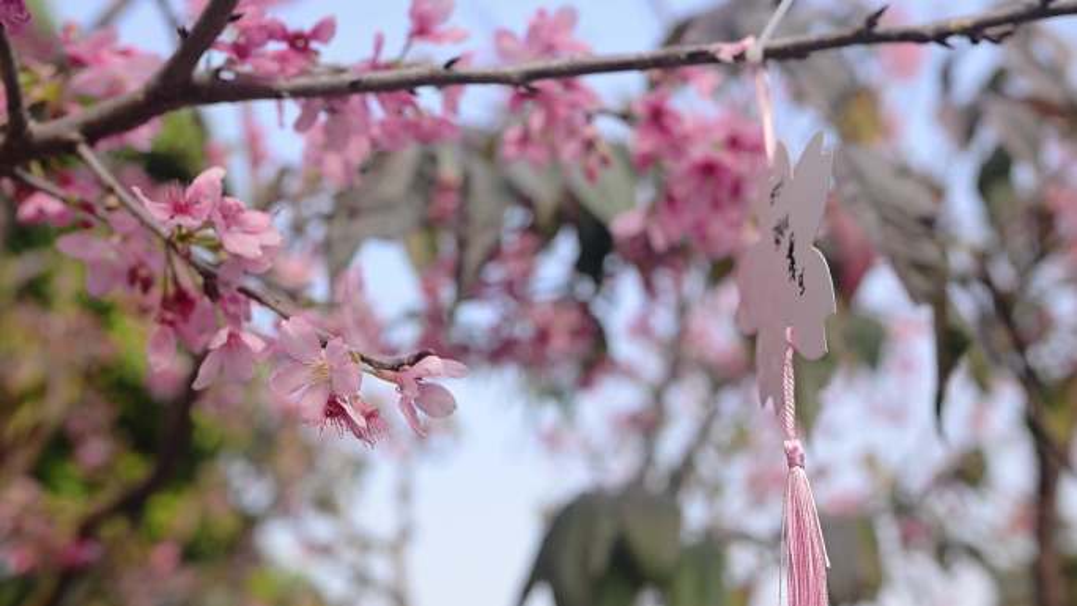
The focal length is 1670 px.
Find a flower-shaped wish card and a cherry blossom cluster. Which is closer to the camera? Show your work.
Flower-shaped wish card: pixel (788, 268), depth ≈ 49.4 cm
Cherry blossom cluster: pixel (690, 177), depth ≈ 73.0 cm
Depths: 49.4 < 73.0
Closer to the camera: flower-shaped wish card
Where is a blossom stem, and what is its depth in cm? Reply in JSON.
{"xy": [210, 269], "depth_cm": 50.7}
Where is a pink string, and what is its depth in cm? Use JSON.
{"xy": [761, 84], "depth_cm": 54.2}
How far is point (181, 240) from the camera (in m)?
0.506
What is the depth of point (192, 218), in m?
0.498
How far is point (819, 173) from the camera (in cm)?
48.0
